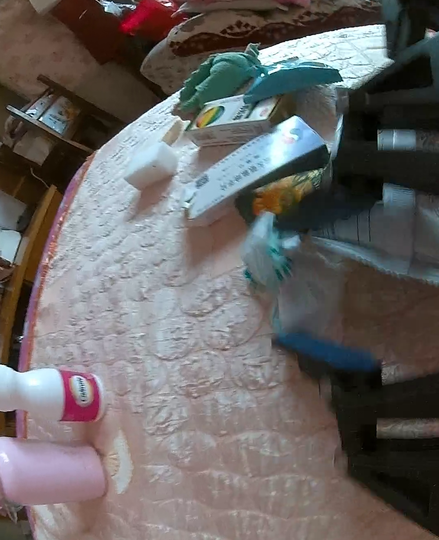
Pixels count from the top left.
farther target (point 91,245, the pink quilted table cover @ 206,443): point 91,245
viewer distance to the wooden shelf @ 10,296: 91.8cm
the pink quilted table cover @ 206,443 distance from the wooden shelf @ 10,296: 129.3cm
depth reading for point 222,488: 11.2cm
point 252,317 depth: 14.8cm
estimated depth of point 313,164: 14.7cm
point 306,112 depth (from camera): 18.6cm
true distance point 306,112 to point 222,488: 29.8cm
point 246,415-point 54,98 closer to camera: point 246,415
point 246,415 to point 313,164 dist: 16.1cm
